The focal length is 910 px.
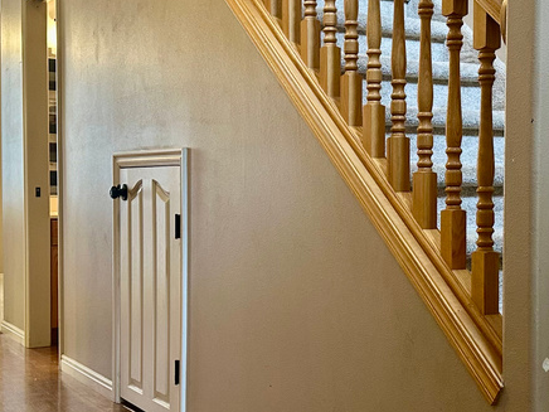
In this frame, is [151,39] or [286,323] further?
[151,39]

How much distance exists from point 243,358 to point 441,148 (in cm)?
99

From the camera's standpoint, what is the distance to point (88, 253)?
482 centimetres

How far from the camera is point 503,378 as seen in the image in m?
1.93

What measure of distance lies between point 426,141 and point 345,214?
391mm

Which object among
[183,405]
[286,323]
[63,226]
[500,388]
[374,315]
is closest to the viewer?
[500,388]

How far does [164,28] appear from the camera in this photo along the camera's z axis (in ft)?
12.5

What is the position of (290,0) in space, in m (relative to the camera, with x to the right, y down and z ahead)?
(0.05, -0.65, 2.91)

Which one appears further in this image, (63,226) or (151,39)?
(63,226)

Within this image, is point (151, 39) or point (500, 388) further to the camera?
point (151, 39)

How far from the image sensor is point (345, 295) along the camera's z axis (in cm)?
254

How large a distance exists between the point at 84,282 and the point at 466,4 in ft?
10.6

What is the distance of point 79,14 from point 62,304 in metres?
1.60

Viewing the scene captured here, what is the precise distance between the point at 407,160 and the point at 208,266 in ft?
4.05

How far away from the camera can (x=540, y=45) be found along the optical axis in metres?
1.85

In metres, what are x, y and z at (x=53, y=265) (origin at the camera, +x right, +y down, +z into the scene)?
(-1.40, 0.38, 6.00)

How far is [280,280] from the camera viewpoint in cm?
290

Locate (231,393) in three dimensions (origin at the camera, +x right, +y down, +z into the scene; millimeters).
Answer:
(-151, 668, 3244)

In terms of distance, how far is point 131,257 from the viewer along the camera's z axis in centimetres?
418

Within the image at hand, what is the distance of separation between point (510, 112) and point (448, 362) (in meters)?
0.61

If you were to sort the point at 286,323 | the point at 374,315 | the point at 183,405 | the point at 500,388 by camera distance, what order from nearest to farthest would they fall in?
the point at 500,388 → the point at 374,315 → the point at 286,323 → the point at 183,405

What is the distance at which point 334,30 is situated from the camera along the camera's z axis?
2.71 metres

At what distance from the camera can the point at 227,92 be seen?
128 inches
